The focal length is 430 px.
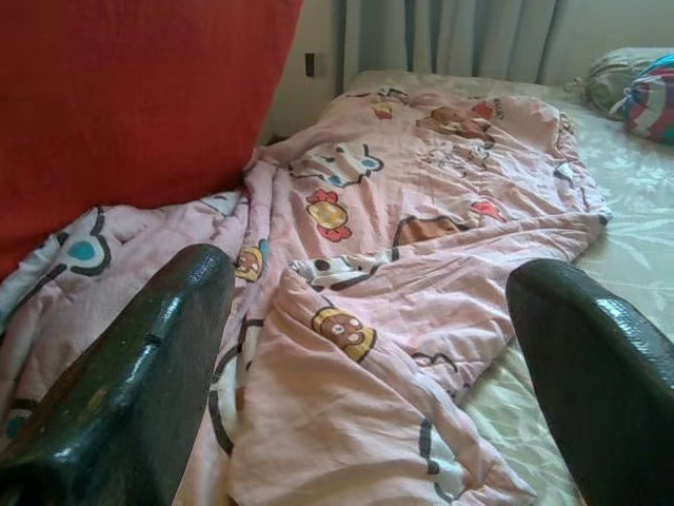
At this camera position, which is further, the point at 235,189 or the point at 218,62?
the point at 235,189

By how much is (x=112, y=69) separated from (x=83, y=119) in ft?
0.193

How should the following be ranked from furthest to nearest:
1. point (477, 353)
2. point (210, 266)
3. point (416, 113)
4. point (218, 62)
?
1. point (416, 113)
2. point (218, 62)
3. point (477, 353)
4. point (210, 266)

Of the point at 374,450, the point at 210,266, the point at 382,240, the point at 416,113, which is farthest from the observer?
the point at 416,113

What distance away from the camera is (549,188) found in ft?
2.770

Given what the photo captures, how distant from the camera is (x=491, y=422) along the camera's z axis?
1.510 ft

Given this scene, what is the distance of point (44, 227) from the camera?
0.459m

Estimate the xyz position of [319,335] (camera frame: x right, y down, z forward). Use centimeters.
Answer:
(-2.2, 8.4, 44.2)

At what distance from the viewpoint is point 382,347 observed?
423 mm

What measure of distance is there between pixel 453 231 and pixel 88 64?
0.542m

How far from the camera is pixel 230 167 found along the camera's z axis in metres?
0.802

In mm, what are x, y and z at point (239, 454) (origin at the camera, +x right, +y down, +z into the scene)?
(-93, 183, 388)

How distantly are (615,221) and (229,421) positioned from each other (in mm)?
753

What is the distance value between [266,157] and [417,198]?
35.8cm

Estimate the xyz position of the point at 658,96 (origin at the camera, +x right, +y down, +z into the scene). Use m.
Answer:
(0.761, -0.382, 1.006)

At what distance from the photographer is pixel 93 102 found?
0.426m

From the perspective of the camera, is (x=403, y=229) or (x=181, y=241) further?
(x=403, y=229)

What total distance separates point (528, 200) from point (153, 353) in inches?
32.31

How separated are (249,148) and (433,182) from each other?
0.368 metres

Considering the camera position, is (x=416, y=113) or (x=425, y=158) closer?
(x=425, y=158)

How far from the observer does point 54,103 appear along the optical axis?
1.266 feet

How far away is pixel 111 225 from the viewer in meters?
0.514

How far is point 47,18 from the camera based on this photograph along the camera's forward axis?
0.340 metres
